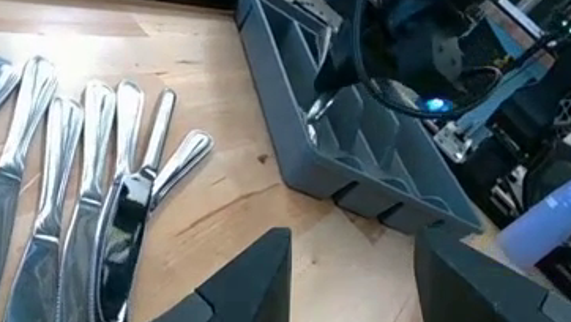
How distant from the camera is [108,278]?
23.5 centimetres

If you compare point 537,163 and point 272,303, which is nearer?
point 272,303

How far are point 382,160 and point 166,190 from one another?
30.9 centimetres

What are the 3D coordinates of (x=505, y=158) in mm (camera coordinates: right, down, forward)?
(301, -3, 685)

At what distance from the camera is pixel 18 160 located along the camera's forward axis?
251 mm

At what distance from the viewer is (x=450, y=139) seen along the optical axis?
0.743 m

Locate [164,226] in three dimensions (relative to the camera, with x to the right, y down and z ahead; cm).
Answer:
(-6.6, 3.6, 28.2)

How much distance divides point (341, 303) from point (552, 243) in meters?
0.392

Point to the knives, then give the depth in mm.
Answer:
[38, 237], 228 mm

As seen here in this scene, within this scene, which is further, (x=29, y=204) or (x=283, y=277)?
(x=29, y=204)

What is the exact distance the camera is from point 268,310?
79mm

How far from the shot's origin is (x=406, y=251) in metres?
0.440

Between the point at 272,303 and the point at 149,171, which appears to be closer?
the point at 272,303

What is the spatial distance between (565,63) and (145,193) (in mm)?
549

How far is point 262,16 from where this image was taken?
529 millimetres

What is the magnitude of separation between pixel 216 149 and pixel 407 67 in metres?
0.162

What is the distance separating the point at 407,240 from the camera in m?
0.458

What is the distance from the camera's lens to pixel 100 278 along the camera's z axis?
0.765ft
